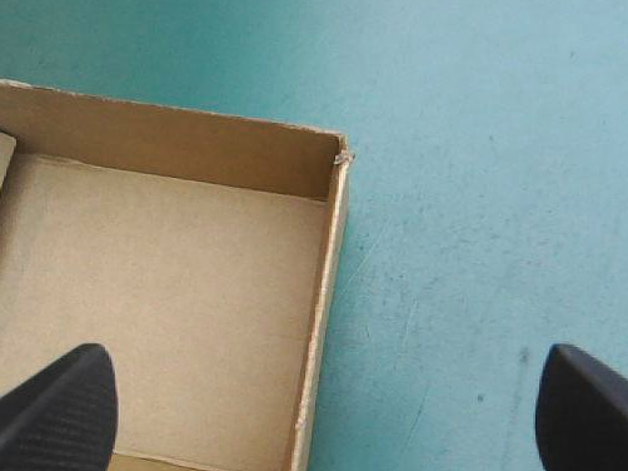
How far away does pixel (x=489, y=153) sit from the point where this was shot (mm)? The camera is 421 mm from pixel (x=489, y=153).
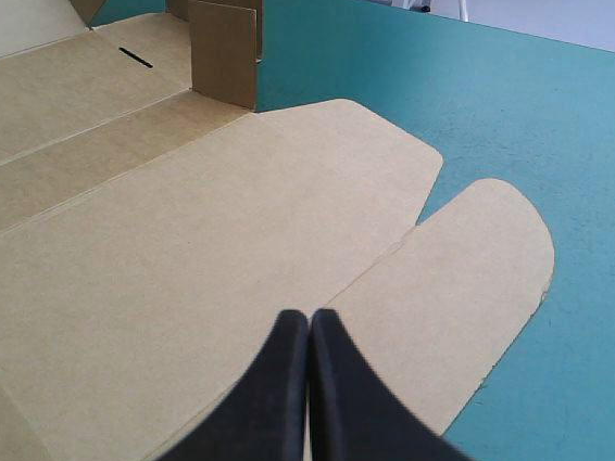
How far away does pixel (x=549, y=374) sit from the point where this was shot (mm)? The camera is 323 mm from pixel (x=549, y=374).
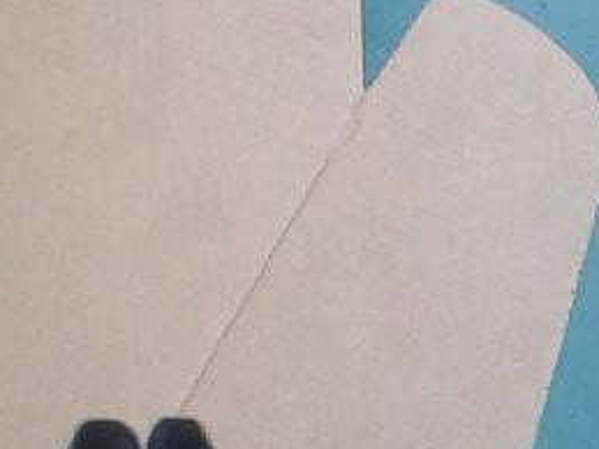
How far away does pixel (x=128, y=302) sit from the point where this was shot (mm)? The camera is 376 mm from pixel (x=128, y=302).
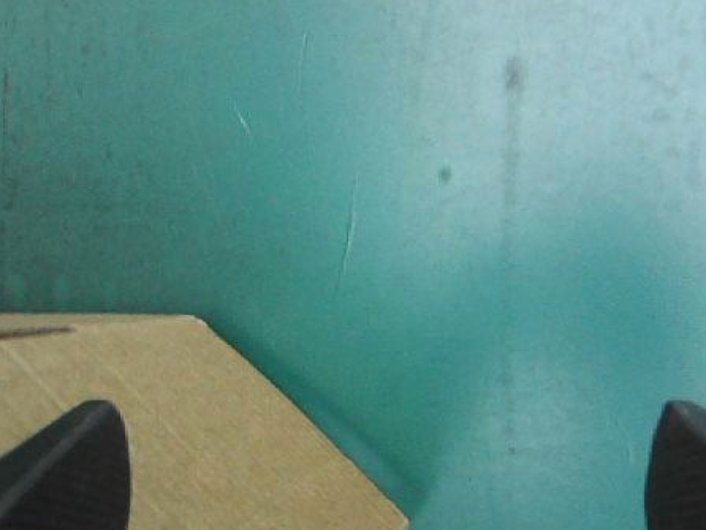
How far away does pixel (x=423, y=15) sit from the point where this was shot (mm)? The camera is 252 mm from pixel (x=423, y=15).
